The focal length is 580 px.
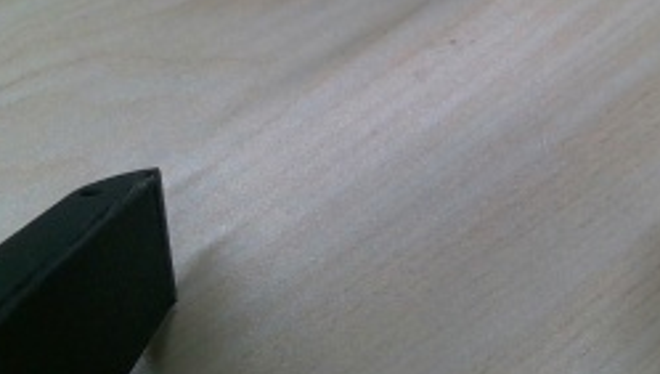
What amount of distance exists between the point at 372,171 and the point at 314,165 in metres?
0.011

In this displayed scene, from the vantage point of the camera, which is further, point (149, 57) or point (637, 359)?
point (149, 57)

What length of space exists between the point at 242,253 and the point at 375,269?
2.4cm

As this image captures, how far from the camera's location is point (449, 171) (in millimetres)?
108

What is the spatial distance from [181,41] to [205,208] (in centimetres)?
4.0

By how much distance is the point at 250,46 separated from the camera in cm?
12.5

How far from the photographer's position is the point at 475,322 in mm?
97

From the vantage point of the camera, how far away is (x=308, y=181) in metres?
0.111

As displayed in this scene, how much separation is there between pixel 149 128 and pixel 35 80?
29 millimetres

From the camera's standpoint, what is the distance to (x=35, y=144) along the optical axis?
0.121m

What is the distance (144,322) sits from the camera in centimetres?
8.3

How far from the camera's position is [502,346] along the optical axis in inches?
3.75

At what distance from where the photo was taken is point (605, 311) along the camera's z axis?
95 millimetres

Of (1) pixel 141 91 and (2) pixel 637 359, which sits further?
(1) pixel 141 91

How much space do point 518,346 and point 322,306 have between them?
1.34 inches

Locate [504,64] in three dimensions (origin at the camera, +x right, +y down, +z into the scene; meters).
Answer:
(0.036, -0.025, 0.116)

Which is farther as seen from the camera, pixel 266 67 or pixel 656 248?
pixel 266 67

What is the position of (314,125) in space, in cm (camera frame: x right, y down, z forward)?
(-0.3, -1.2, 11.5)

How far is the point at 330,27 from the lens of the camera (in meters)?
0.124

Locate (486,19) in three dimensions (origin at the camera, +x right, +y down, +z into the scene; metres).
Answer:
(0.034, -0.036, 0.120)
